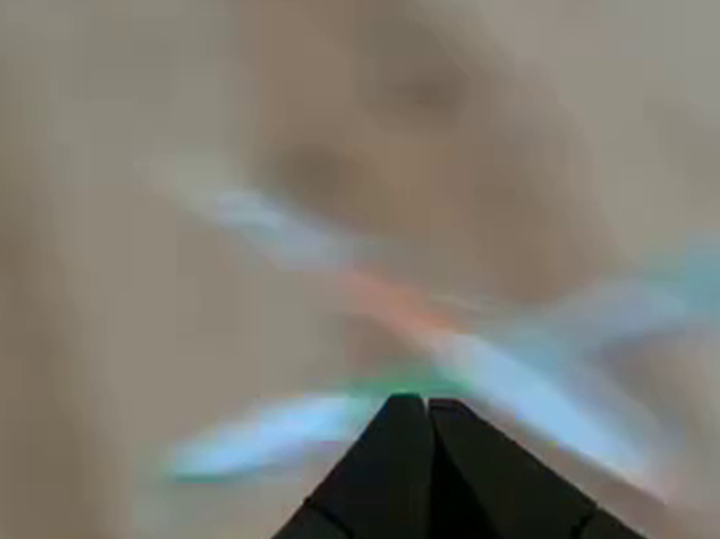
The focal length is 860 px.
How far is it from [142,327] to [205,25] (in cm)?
12.1

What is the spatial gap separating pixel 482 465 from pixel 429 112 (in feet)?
0.705

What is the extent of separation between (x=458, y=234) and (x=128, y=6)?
0.566ft

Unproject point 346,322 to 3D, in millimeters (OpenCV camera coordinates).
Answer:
(-4, 16, 265)

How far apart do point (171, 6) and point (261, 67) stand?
5.4 cm

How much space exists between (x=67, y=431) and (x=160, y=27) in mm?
158

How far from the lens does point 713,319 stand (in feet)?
0.774

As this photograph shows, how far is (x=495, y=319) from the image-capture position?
0.830ft

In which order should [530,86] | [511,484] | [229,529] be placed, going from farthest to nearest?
[530,86] → [229,529] → [511,484]

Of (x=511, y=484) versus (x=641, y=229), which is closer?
(x=511, y=484)

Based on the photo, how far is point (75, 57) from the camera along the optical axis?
341mm

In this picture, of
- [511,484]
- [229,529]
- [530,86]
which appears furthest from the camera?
[530,86]

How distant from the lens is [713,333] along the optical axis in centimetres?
23.5

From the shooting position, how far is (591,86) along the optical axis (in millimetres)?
273

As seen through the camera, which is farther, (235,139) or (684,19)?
(235,139)

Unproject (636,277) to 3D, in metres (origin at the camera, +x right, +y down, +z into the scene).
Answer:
(0.079, 0.002, 0.246)

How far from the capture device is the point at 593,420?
23.5 centimetres

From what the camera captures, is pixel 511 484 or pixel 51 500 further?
pixel 51 500

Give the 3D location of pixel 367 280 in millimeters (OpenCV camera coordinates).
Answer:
(2, 3, 269)

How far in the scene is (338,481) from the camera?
0.079 m

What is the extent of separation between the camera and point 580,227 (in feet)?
0.841

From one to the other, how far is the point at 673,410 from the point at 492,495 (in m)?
0.170

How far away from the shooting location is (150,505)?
0.261 meters
